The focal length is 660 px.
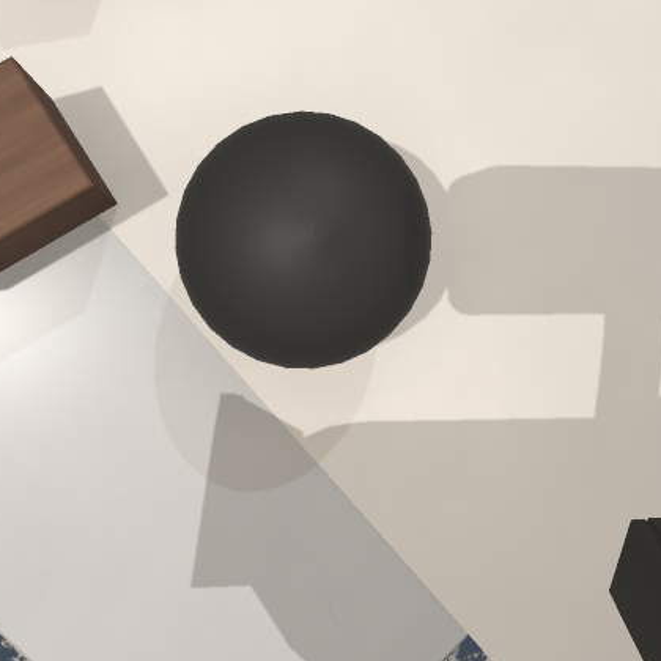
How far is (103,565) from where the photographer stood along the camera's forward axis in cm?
20.5

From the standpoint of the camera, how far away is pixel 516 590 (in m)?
0.227

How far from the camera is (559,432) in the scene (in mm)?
225

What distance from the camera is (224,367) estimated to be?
20.7 centimetres

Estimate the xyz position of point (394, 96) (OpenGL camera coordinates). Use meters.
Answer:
(0.020, 0.075, -0.209)

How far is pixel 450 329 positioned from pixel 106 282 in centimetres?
11.0

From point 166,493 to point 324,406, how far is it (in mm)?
57

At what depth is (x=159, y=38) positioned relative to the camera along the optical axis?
19.7cm

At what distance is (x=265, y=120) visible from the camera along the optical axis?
0.158m

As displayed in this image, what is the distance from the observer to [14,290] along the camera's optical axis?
0.641 feet

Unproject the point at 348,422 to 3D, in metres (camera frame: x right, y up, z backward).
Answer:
(0.006, -0.030, -0.214)

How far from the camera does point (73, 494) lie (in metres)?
0.202

